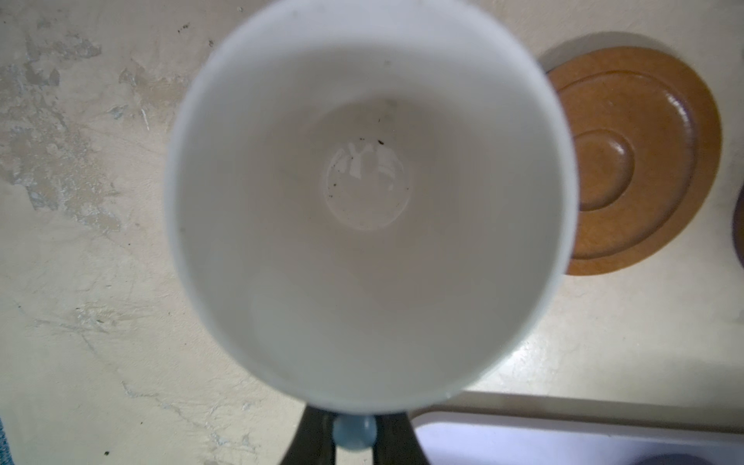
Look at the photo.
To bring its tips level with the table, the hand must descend 8.4 centimetres.
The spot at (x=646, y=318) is 0.0 centimetres above the table.
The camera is 16.2 centimetres above the table.
